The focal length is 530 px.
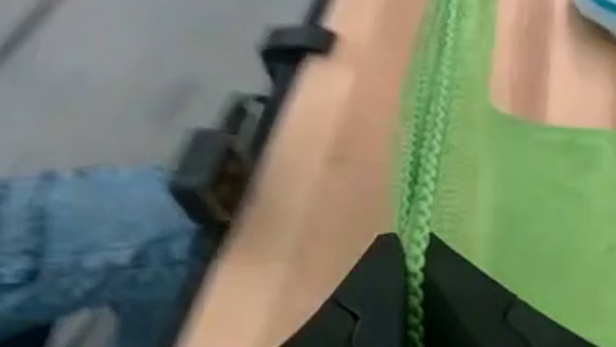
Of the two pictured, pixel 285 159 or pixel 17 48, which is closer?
pixel 285 159

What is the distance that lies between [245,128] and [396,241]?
0.285m

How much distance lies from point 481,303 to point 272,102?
33.2 cm

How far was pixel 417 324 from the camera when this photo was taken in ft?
0.282

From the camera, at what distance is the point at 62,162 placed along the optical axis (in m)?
1.534

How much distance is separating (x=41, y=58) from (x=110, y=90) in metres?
0.372

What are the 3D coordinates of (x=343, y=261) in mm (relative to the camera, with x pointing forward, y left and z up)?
(306, -21, -51)

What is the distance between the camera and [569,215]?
0.271 m

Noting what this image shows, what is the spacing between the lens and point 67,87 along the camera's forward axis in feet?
5.664

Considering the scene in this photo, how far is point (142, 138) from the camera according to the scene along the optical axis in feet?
4.994

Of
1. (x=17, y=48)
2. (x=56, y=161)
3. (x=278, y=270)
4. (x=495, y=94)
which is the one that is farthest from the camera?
(x=17, y=48)

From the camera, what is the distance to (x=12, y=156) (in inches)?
62.66

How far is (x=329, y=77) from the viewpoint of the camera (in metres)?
0.393

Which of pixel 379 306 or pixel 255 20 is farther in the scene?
pixel 255 20

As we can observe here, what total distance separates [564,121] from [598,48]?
73 millimetres

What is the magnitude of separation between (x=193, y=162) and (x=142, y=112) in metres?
1.358

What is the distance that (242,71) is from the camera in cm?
159.5

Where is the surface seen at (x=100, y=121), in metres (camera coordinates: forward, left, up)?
(1.600, 0.607, 0.152)

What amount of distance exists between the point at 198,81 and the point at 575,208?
1450mm

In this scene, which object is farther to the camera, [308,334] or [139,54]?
[139,54]

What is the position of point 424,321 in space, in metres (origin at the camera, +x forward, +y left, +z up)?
(0.085, -0.019, -0.024)

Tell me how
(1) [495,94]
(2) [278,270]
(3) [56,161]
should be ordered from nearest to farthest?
1. (2) [278,270]
2. (1) [495,94]
3. (3) [56,161]

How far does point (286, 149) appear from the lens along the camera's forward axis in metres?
0.363
